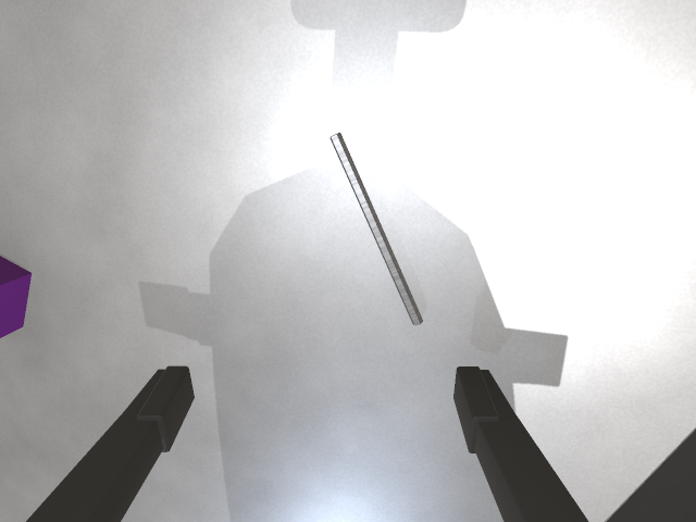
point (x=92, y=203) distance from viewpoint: 15.4 cm
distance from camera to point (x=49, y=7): 13.5 cm
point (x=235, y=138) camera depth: 13.5 cm
